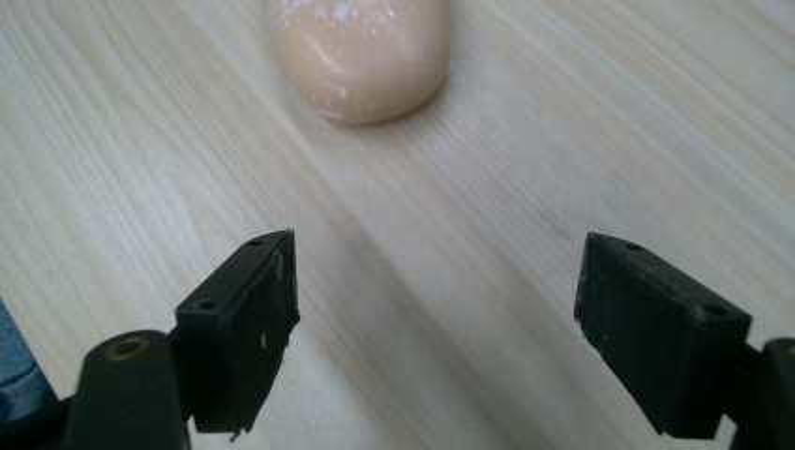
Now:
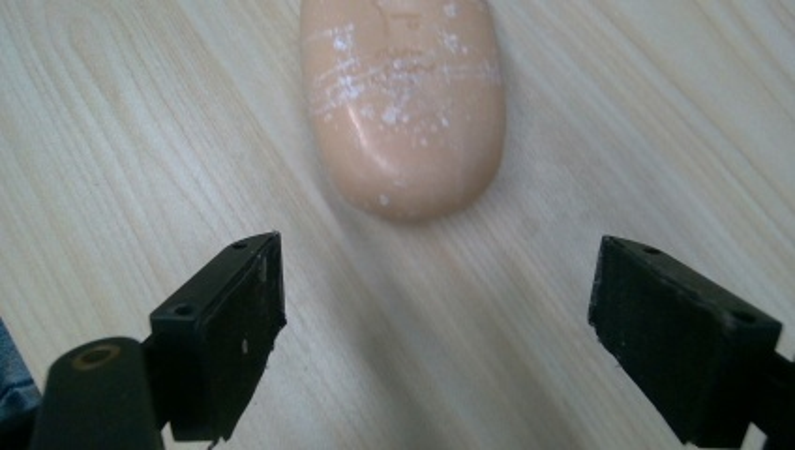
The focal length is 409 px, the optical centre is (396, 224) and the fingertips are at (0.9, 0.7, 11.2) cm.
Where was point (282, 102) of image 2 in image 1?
[247, 41]
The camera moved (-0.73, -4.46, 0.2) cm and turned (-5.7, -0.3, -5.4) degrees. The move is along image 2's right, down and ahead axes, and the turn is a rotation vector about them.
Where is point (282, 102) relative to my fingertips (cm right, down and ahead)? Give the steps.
Match in image 1: (247, 41)
Lens distortion: small
Without the rotation = (247, 41) rotated by (5.7, 0.3, 5.4) degrees = (262, -24)
Disparity in y = -24 - 102 = -126 px
Pixels from centre = -24 - 224 = -248 px
Depth = (focal length × move down - pixels from centre × move ahead) / disparity = (409 × (-4.46) - (-248) × 0.2) / (-126) = (-1824.14 - (-49.6)) / (-126) = -1774.54 / (-126) = 14.1 cm
Right of the camera = (x - centre x) × depth / focal length = (282 - 396) × 14.1 / 409 = -3.9 cm
Down from the camera = (y - centre y) × depth / focal length = (102 - 224) × 14.1 / 409 = -4.2 cm
From the fingertips = (right, down, depth) - fingertips = (-3.9, -4.2, 14.1) - (0.9, 0.7, 11.2) = (-4.8, -4.9, 2.9) cm
Between the fingers? no
